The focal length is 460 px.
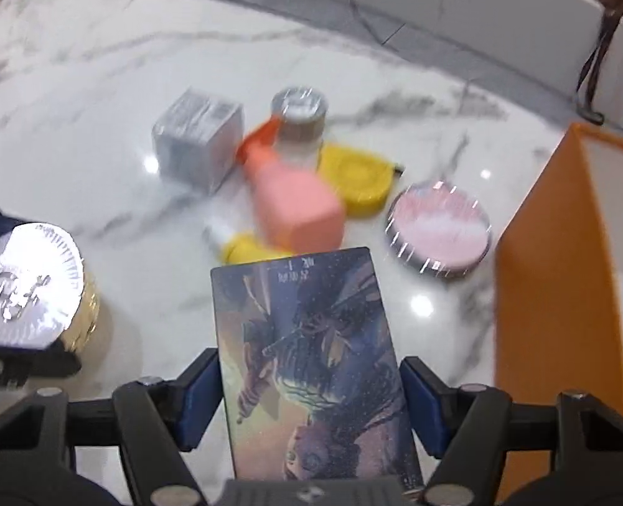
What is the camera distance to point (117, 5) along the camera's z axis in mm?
469

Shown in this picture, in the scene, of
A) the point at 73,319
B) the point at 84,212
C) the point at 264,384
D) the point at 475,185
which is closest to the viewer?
the point at 264,384

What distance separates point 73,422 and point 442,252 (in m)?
0.25

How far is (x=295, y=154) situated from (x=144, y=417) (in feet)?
0.92

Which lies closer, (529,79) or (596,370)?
(596,370)

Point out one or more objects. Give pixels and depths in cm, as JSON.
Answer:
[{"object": "orange box", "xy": [552, 282], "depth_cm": 20.7}, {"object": "flat illustrated box", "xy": [309, 332], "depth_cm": 13.0}]

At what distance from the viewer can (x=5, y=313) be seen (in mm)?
179

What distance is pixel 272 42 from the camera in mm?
429

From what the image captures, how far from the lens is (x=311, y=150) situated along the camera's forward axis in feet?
1.12

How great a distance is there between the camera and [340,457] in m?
0.12

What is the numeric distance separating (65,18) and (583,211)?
1.847ft

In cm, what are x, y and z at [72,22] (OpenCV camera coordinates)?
(-28.1, -27.0, 44.8)

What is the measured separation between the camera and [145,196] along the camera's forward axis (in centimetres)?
31.0

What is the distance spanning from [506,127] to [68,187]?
0.37 meters

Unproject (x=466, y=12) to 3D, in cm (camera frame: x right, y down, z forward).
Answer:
(43.2, -67.1, 113.1)

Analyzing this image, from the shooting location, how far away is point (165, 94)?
1.225 feet

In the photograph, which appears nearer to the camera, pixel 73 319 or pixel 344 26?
pixel 73 319

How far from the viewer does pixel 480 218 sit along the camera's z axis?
0.30 metres
